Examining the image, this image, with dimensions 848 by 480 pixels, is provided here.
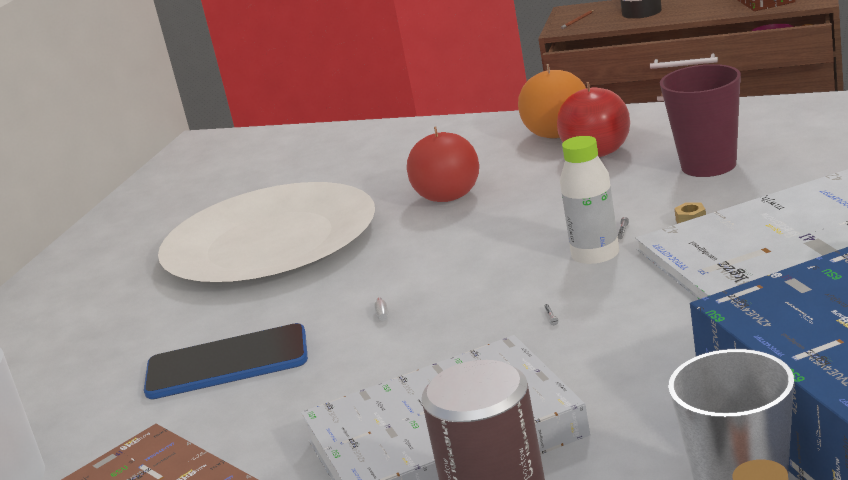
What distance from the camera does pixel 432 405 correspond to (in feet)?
2.657

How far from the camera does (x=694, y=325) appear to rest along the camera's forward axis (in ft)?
3.133

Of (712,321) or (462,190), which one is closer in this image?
(712,321)

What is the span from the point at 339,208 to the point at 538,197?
209 millimetres

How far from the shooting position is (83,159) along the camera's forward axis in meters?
1.547

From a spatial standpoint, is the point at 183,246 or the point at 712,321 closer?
the point at 712,321

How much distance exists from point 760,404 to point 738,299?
11.1 centimetres

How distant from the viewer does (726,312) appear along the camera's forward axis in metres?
0.928

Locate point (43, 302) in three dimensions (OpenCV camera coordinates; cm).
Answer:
(-38.3, 6.3, 134.8)

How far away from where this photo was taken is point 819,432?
0.826m

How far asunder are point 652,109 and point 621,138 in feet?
0.455

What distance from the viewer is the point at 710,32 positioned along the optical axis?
302.8cm

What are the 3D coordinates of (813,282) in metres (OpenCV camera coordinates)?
(0.274, 0.030, 0.943)

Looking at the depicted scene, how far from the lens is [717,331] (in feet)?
3.023

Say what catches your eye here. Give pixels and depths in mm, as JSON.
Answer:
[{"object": "phone", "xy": [225, 361], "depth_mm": 1148}, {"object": "plug", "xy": [381, 309], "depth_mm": 1175}]

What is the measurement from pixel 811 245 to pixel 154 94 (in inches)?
35.11

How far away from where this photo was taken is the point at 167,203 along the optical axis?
1.531 m

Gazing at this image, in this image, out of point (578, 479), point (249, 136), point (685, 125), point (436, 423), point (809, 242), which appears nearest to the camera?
point (436, 423)
